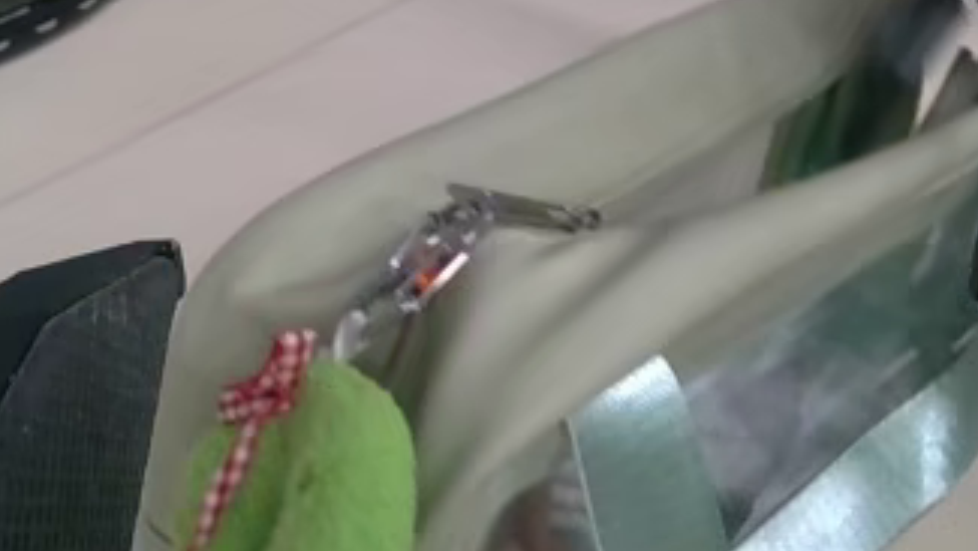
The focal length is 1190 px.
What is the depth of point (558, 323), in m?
0.197
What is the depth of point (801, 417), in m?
0.259
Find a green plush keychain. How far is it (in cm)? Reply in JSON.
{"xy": [299, 498], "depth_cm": 17.6}
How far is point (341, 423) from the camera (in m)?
0.179
